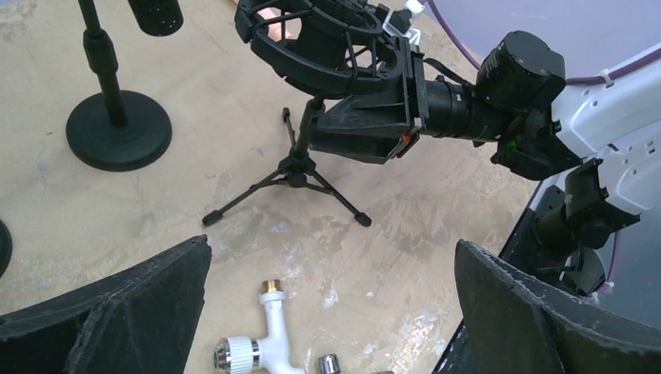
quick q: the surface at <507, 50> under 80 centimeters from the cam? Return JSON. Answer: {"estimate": true}
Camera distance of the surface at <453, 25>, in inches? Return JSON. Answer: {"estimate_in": 31.0}
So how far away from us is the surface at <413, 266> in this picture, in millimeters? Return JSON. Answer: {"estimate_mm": 515}
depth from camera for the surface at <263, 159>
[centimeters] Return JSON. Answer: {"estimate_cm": 53.5}
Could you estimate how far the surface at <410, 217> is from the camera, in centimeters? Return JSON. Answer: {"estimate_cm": 55.1}
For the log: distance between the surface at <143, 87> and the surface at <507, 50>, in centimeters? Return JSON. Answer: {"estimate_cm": 44.0}
